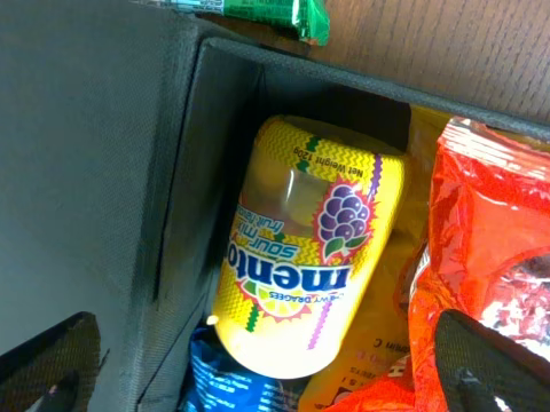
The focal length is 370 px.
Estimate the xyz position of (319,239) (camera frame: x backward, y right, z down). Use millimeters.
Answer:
(-114, 13, 10)

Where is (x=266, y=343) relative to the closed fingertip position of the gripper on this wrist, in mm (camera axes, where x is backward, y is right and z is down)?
(-36, 0, 14)

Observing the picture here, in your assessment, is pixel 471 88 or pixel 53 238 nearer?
pixel 53 238

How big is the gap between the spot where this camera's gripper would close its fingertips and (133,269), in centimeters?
4.2

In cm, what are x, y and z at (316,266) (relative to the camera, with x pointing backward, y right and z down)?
(-11.7, 1.3, 1.9)

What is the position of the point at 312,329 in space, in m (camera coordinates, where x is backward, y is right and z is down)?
(-0.127, 0.013, 0.042)

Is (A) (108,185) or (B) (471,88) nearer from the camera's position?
(A) (108,185)

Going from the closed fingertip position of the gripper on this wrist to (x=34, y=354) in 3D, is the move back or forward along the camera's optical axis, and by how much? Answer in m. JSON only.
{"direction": "back", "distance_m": 0.026}

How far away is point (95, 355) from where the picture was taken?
3.62 inches

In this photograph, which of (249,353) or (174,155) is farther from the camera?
(249,353)

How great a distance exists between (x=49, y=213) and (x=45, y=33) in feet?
0.192

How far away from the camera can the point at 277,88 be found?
0.153 m

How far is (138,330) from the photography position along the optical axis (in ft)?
0.368

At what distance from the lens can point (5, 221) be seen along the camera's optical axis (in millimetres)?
150

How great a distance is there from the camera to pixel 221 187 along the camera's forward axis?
13.6 centimetres

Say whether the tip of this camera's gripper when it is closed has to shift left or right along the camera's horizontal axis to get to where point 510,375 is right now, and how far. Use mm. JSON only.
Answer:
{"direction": "right", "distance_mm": 46}

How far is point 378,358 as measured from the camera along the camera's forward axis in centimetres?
15.3

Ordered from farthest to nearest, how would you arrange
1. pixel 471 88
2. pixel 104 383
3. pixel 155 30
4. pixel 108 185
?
pixel 471 88, pixel 104 383, pixel 108 185, pixel 155 30

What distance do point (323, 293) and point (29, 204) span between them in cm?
11.2

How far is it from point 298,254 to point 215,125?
0.154 feet

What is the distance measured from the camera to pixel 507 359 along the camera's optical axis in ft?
0.228

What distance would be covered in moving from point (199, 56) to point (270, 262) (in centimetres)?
6.5

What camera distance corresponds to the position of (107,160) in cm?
10.3

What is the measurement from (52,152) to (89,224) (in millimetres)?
29

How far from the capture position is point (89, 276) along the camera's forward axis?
0.393 ft

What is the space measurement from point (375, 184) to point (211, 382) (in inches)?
4.77

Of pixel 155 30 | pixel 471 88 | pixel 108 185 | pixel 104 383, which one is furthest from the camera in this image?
pixel 471 88
